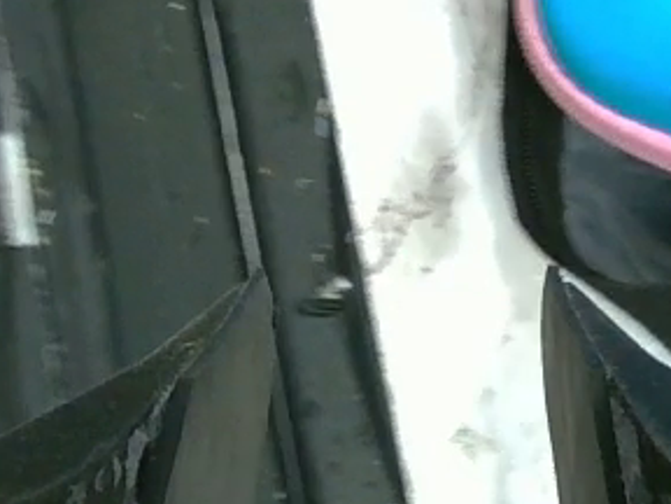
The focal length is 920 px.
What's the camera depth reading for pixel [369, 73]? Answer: Approximately 0.272 m.
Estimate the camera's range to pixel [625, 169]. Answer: Approximately 0.231 m.
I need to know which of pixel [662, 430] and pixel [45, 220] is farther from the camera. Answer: Pixel [45, 220].
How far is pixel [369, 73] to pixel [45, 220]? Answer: Approximately 0.108 m.
